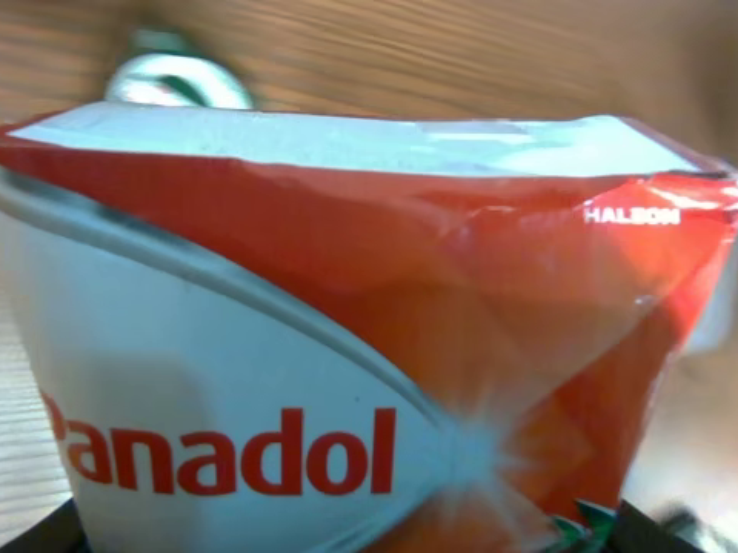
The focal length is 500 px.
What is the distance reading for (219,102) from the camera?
0.815 feet

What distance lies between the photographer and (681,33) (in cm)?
49.7

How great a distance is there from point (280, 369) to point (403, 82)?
32.1cm

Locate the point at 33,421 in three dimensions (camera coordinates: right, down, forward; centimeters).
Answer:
(-17.5, 7.5, 24.3)

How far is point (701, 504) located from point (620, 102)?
554 millimetres

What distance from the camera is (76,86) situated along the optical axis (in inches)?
9.25

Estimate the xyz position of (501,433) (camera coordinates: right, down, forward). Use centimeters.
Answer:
(1.5, 1.8, 5.8)

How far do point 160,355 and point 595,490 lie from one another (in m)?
0.055

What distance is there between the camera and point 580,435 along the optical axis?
6.1 centimetres

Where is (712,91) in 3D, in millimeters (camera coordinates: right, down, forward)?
(352, -191, 541)

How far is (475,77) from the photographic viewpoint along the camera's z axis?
367mm

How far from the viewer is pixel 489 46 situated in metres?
0.370

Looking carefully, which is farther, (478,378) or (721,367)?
(721,367)

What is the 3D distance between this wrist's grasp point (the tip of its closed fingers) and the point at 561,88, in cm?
40.8

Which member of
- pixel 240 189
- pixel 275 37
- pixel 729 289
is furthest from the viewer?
pixel 729 289

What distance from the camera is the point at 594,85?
0.440 meters

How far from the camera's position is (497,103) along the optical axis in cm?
38.2

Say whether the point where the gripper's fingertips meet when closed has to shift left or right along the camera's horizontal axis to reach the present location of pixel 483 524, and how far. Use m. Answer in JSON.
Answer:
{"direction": "right", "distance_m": 0.023}

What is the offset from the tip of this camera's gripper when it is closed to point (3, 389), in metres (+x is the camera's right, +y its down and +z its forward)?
(-0.175, 0.023, 0.139)

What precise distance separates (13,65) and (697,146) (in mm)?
600

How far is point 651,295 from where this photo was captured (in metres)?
0.057

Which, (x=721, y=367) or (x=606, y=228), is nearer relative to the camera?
(x=606, y=228)

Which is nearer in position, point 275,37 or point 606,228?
point 606,228

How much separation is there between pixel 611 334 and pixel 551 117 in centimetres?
40.3

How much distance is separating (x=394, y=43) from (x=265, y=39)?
0.090 metres

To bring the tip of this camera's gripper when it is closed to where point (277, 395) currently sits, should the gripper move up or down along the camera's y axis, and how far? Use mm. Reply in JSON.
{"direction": "up", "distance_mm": 22}

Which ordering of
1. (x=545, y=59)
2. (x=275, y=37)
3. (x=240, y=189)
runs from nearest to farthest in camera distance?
(x=240, y=189), (x=275, y=37), (x=545, y=59)
